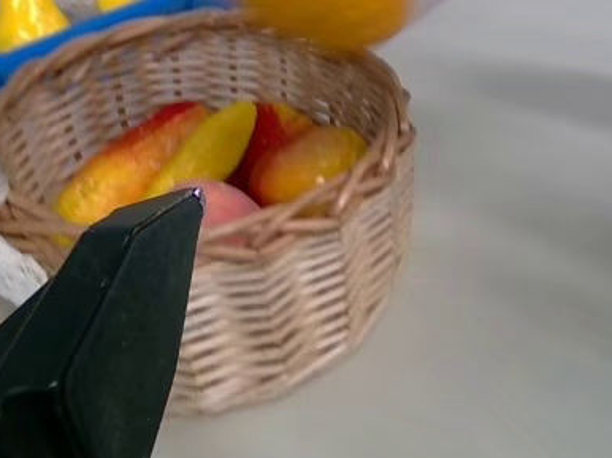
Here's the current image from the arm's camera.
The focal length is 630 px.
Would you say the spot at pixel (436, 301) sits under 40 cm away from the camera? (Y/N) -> Y
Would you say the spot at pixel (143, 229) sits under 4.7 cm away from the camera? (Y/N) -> N
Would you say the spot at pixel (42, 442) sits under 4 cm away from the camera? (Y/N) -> N
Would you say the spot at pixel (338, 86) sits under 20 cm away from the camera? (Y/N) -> N
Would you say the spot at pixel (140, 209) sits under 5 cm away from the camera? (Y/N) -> N
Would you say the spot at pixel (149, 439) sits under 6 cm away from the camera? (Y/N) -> N
